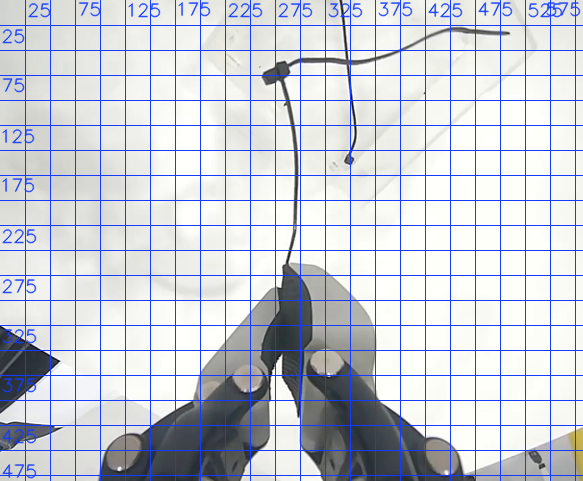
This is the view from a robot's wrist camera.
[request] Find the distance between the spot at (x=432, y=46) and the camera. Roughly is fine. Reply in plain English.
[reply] In camera coordinates, the spot at (x=432, y=46) has a depth of 164 millimeters.
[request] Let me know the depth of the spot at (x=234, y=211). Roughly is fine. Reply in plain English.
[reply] In this image, the depth of the spot at (x=234, y=211) is roughly 199 millimeters.
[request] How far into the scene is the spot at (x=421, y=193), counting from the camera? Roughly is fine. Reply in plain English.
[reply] Judging by eye, the spot at (x=421, y=193) is 203 millimeters from the camera.
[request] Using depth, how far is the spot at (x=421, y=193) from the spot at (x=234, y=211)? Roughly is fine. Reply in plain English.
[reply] The straight-line distance between the spot at (x=421, y=193) and the spot at (x=234, y=211) is 114 millimeters.
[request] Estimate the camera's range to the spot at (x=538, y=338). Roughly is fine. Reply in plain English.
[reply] The distance between the camera and the spot at (x=538, y=338) comes out to 280 millimeters.
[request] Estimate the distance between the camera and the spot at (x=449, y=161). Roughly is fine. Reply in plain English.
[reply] The spot at (x=449, y=161) is at a depth of 194 millimeters.
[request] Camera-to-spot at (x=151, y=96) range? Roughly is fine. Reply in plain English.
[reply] The depth of the spot at (x=151, y=96) is 166 millimeters.
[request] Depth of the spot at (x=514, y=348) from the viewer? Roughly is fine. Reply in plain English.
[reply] The depth of the spot at (x=514, y=348) is 284 millimeters.
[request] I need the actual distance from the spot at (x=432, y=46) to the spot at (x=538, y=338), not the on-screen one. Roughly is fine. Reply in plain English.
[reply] The vector from the spot at (x=432, y=46) to the spot at (x=538, y=338) has a length of 263 millimeters.
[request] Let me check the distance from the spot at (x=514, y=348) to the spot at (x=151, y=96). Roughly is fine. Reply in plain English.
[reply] The spot at (x=514, y=348) and the spot at (x=151, y=96) are 338 millimeters apart.
